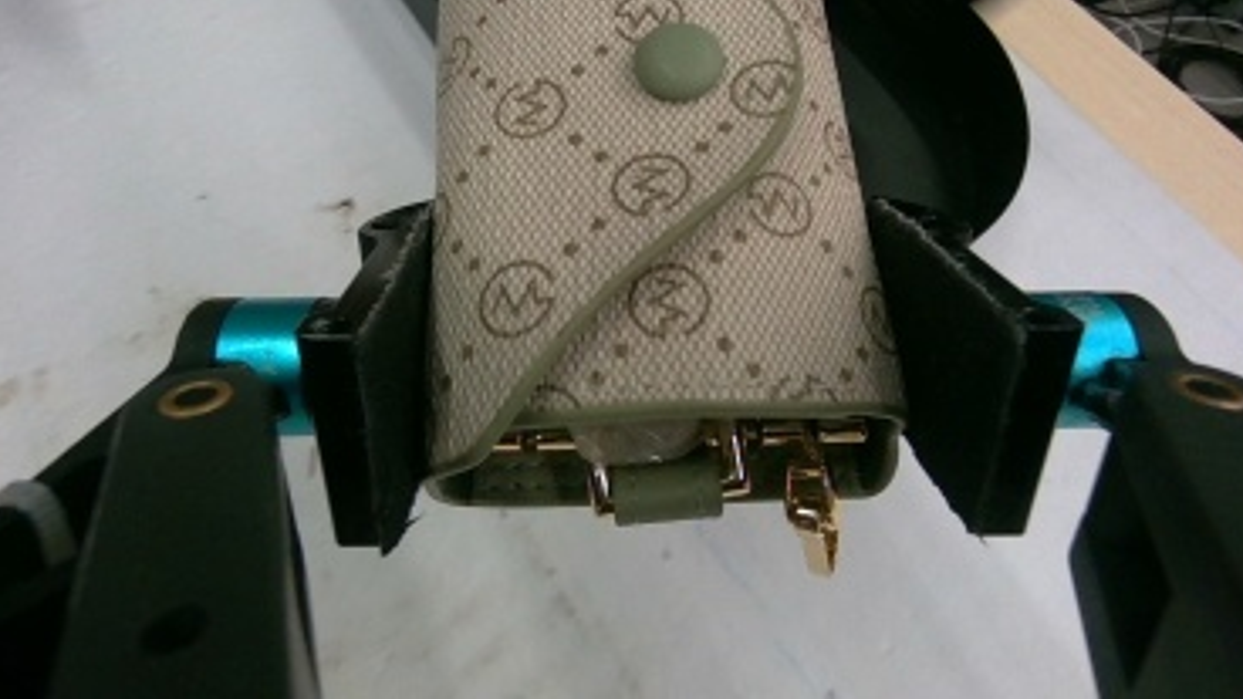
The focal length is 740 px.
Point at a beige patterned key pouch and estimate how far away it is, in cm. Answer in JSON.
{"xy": [660, 308], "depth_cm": 9.1}
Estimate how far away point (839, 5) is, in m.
0.273
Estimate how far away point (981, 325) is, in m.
0.080
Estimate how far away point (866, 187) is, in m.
0.235
